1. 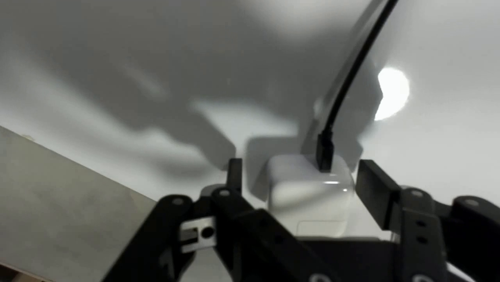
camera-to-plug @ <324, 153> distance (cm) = 15.1
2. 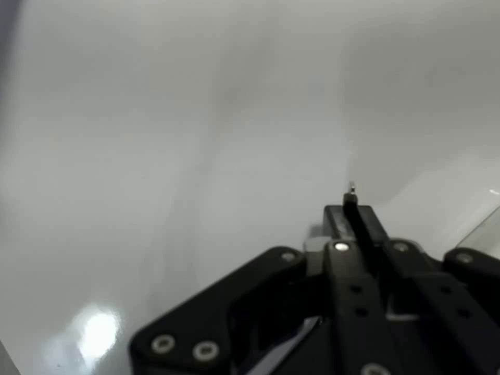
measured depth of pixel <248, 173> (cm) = 19.3
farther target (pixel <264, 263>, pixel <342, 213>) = pixel <342, 213>
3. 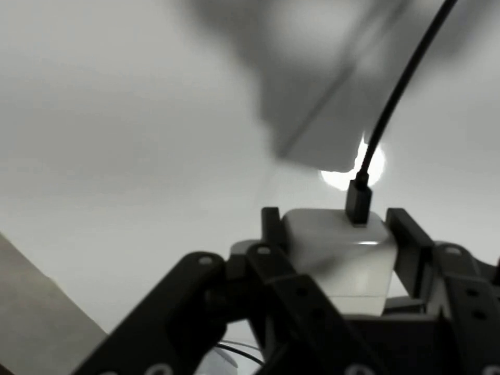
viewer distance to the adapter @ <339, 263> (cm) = 14.1
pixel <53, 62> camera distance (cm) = 20.1
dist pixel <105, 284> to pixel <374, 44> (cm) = 26.1
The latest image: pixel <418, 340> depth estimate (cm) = 8.7
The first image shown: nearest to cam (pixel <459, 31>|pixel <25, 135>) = pixel <459, 31>
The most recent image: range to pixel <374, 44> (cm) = 16.9
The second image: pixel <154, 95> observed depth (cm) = 18.9
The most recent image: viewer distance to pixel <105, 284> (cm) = 30.8
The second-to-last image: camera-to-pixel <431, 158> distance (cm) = 18.3
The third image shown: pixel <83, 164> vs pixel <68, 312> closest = pixel <83, 164>
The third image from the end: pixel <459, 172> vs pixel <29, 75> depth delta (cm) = 2.9
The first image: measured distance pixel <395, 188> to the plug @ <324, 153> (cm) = 3.7
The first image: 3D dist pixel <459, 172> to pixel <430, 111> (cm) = 5.3
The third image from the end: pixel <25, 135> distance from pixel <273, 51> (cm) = 15.2
